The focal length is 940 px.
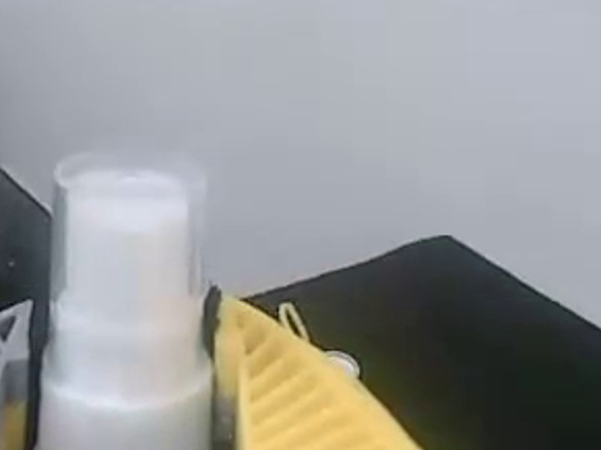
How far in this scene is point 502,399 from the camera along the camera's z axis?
654 mm

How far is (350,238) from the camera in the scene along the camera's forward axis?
91.5cm

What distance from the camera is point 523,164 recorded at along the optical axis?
747 millimetres

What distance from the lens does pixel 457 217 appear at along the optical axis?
809 millimetres

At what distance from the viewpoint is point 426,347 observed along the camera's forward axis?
0.686 meters

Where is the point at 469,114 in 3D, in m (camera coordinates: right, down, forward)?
(0.133, -0.089, 0.773)

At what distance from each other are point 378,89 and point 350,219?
0.444ft

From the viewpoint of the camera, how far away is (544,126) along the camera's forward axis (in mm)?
726

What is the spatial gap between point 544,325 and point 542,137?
0.138 meters

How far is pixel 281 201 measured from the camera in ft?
3.225

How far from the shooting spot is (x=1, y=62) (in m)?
1.404

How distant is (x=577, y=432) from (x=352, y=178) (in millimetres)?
330

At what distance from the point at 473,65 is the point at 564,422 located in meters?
0.277

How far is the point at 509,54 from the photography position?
73.1 cm

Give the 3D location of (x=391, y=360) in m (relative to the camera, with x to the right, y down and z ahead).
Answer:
(0.061, 0.092, 0.670)

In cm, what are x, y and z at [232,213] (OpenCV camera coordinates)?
(-7.6, -1.2, 105.8)

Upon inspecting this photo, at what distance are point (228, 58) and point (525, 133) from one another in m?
0.369

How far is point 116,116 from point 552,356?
0.693 metres
